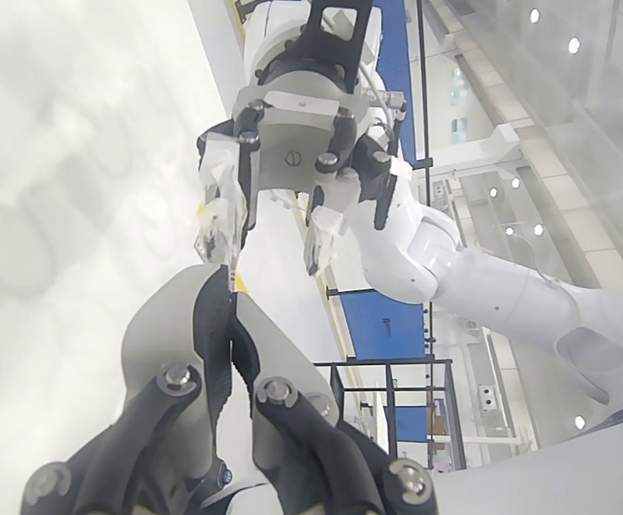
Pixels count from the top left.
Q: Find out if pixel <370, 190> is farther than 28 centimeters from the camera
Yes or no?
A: no
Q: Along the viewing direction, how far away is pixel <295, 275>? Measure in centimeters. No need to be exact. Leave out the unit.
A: 343
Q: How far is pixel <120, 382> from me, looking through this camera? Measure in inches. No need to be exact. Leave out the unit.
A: 11
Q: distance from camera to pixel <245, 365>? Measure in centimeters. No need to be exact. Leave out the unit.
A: 11
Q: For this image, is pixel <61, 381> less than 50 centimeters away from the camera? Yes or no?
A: yes
